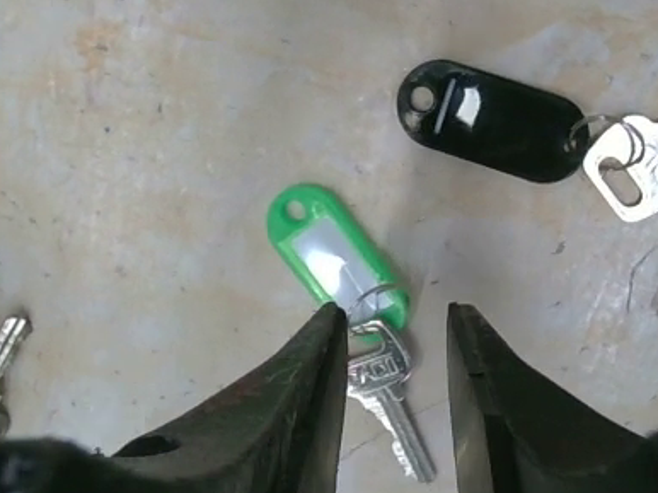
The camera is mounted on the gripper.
Q1. With x counting up from the image's left edge, would assigning the green tag at x=312, y=231's x to the silver key at x=653, y=150 by mistake give an x that is too small or too large?
A1. Too small

Q2. Would turning the camera to the left make the silver key at x=653, y=150 drift toward the edge of the frame?
A2. Yes

Q3. Trimming the image upward from its lower edge, which of the green tag at x=312, y=231 or the silver key at x=653, y=150 is the first to be trimmed off?
A3. The green tag

